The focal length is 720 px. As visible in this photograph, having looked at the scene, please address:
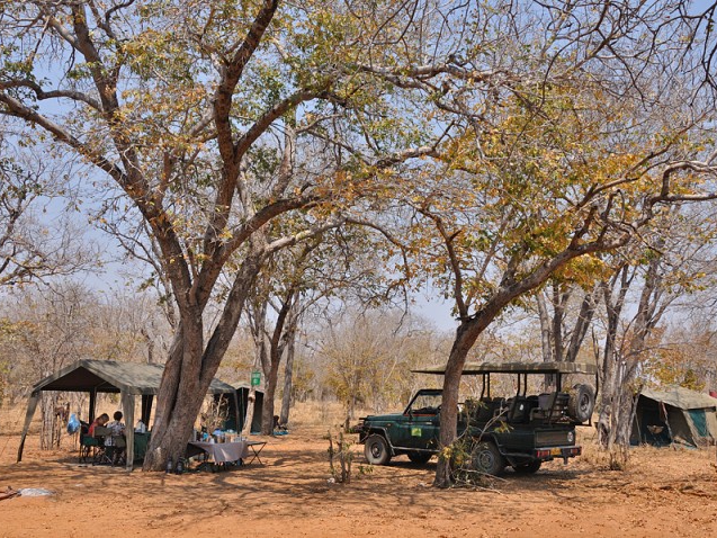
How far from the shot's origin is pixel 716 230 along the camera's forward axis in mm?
12715

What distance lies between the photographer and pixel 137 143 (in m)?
11.5

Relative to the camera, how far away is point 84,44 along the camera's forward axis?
1340cm

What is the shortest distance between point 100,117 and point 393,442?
28.1 ft

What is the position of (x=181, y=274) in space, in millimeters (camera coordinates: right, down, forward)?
(-3384, 97, 13944)

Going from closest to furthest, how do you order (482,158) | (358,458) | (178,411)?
1. (482,158)
2. (178,411)
3. (358,458)

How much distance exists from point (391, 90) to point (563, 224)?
11.3 ft

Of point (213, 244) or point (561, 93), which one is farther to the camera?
point (213, 244)

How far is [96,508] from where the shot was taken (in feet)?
33.0

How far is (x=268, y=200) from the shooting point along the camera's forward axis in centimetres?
1374

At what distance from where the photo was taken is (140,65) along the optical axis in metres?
11.3

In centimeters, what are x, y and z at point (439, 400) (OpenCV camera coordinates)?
(176, 285, 1570)

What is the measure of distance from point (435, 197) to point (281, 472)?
6754 millimetres

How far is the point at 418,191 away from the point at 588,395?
5.63 m

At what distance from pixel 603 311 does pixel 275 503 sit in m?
12.1

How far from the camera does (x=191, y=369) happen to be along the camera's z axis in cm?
1407

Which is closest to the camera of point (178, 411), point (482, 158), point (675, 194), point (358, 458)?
point (482, 158)

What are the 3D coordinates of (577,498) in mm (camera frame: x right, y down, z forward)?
(3441, 3590, 11287)

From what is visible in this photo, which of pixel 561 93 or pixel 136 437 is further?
pixel 136 437

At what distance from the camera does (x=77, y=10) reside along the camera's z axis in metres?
12.4

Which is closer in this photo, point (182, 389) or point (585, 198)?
point (585, 198)

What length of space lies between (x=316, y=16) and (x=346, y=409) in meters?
32.4

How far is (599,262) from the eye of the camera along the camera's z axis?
1192 centimetres
